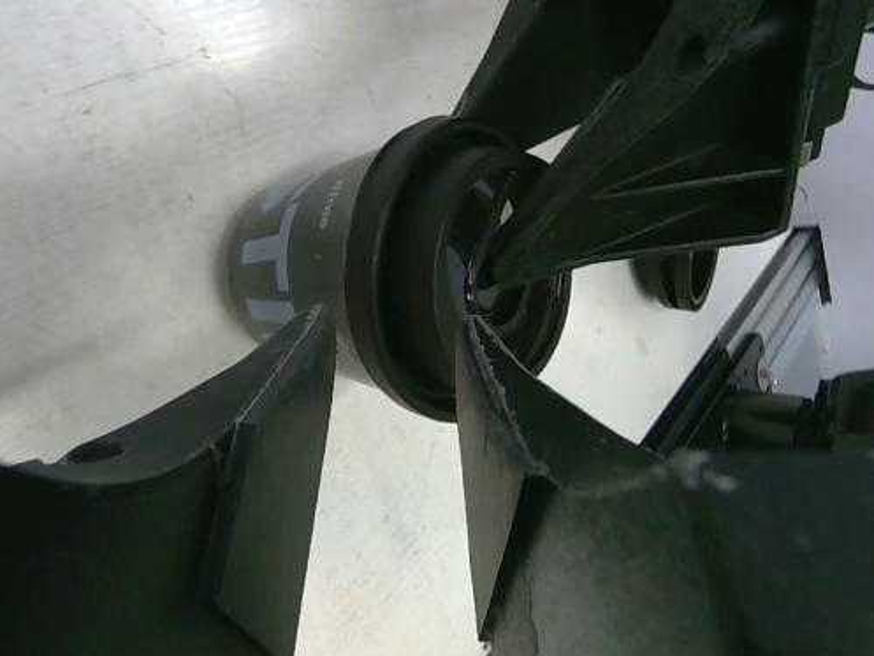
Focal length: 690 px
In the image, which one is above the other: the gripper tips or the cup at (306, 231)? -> the cup at (306, 231)
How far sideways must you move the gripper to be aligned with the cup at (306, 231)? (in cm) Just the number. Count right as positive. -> -2.8
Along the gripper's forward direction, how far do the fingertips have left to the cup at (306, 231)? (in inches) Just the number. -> 2.0
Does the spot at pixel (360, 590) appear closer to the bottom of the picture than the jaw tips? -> yes
